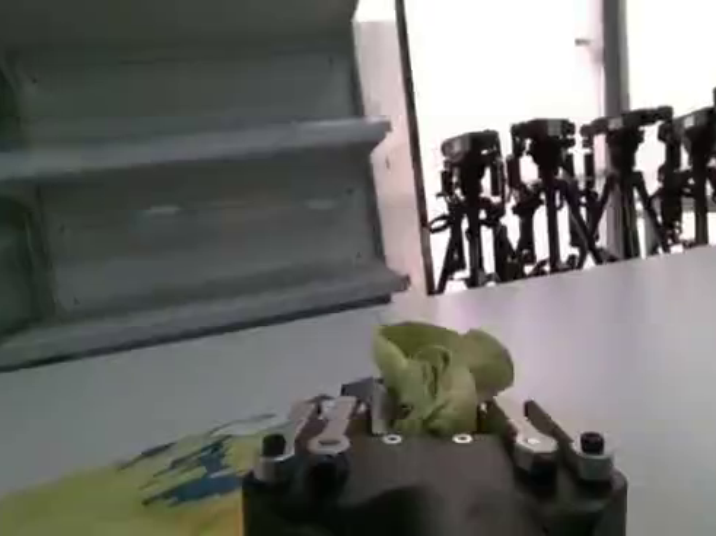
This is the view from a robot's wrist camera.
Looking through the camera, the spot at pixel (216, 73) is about 1.37m away.
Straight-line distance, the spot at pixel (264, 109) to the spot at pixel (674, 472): 1.37m.
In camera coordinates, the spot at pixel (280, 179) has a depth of 1.40m.
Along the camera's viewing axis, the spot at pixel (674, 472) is 0.22m out.
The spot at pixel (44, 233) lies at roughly 1.30m from the camera.
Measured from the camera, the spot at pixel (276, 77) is 1.40m away.
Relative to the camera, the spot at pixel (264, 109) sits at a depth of 1.40m.
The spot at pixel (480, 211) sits 1.31m from the camera.
